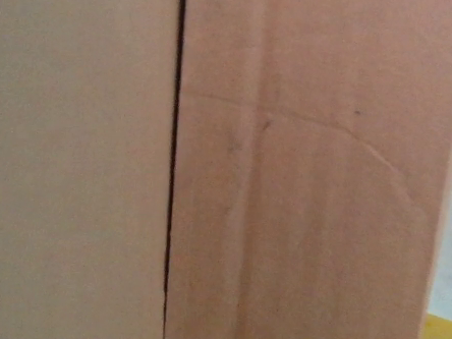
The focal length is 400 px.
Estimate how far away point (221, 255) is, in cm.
5.7
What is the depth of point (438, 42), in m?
0.05
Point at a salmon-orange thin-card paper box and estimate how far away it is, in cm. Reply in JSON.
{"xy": [333, 40], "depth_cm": 5.1}
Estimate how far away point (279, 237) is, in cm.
5.6
